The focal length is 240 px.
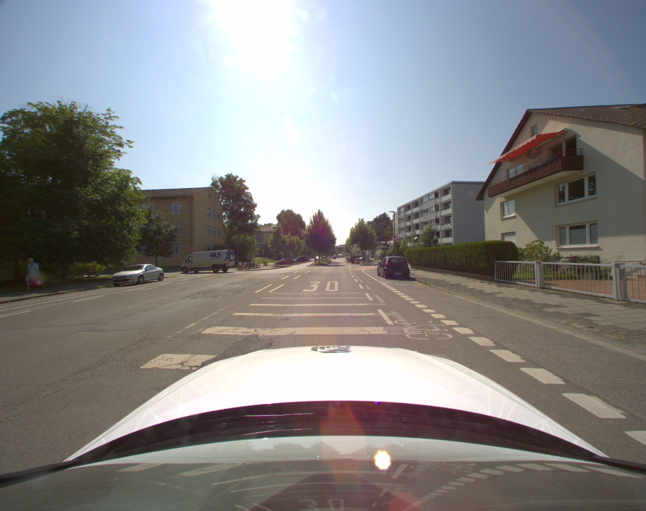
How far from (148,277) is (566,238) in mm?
28781

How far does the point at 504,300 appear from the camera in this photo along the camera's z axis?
7856 mm

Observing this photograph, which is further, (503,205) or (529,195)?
(503,205)

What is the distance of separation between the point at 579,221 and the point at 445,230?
3424 centimetres

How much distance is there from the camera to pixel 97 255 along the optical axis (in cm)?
1902

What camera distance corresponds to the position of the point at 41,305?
9222mm

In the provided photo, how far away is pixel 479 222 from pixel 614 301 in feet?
143

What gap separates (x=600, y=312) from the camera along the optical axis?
18.8 feet

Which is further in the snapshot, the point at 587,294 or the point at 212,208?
the point at 212,208

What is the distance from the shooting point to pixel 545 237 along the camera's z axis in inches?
681

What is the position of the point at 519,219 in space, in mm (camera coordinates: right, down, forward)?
(15617, -2774, 19650)

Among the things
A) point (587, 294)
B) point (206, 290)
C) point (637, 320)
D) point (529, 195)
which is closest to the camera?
point (637, 320)

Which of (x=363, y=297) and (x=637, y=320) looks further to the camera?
(x=363, y=297)

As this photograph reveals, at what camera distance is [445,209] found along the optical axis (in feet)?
152

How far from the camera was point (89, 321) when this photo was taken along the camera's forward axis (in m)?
6.25

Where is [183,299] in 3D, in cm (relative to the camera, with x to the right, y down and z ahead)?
(-566, 174, 946)

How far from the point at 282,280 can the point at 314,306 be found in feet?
28.9

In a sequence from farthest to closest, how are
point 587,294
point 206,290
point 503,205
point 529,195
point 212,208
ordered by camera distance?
point 212,208 > point 503,205 > point 529,195 > point 206,290 > point 587,294

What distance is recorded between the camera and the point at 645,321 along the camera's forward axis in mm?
4908

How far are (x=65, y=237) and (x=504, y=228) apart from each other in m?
33.1

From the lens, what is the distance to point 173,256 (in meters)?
42.8

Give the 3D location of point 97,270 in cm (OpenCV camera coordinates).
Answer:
(-2213, 155, 2329)

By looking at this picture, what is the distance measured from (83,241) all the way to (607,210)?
3328cm
